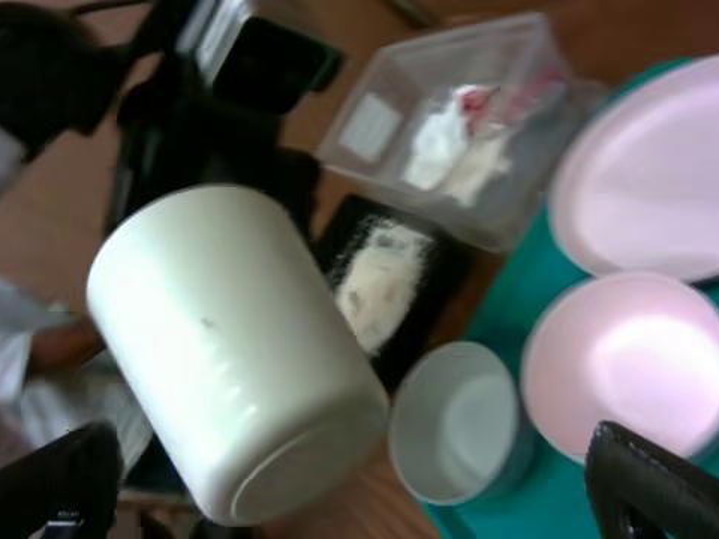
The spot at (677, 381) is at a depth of 28.9 centimeters.
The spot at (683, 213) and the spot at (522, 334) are 14.6 centimeters apart.
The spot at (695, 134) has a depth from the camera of 36.3 centimeters.
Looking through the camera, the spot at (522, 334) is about 40.5 centimeters away.
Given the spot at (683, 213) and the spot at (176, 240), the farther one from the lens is the spot at (683, 213).
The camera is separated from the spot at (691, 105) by 37.4 centimeters.
